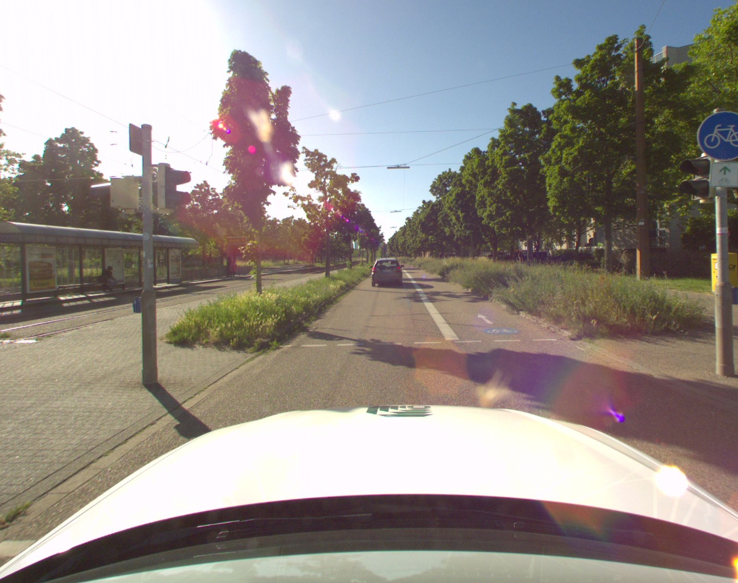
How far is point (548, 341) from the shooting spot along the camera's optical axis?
6779 millimetres

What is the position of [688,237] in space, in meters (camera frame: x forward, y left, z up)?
(39.28, -34.24, 5.71)

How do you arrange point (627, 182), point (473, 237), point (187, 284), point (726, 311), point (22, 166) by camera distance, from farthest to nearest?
point (473, 237), point (22, 166), point (187, 284), point (627, 182), point (726, 311)

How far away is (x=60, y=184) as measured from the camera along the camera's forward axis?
31.8 meters

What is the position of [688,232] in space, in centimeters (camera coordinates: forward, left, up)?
(3905, -3409, 616)

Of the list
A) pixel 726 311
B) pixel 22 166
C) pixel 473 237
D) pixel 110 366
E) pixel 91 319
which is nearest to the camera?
pixel 110 366

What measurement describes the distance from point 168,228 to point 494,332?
170 ft

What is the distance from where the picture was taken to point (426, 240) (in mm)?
77097

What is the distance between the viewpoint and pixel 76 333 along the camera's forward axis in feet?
28.8

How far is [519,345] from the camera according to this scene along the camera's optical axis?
656cm

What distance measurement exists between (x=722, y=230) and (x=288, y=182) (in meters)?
42.1

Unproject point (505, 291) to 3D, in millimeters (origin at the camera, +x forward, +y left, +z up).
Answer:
(10681, -3820, -5)

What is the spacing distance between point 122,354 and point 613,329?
8516mm

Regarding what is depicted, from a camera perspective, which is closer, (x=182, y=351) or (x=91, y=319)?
(x=182, y=351)

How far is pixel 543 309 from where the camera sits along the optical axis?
802 cm

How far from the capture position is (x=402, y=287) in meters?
20.2

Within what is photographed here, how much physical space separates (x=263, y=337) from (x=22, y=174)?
37898mm

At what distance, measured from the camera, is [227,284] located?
82.5 ft

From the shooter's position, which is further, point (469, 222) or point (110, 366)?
point (469, 222)

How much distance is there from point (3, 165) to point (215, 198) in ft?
88.1

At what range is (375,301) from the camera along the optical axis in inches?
558

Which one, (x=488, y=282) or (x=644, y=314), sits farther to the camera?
(x=488, y=282)

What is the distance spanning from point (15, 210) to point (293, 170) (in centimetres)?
3052
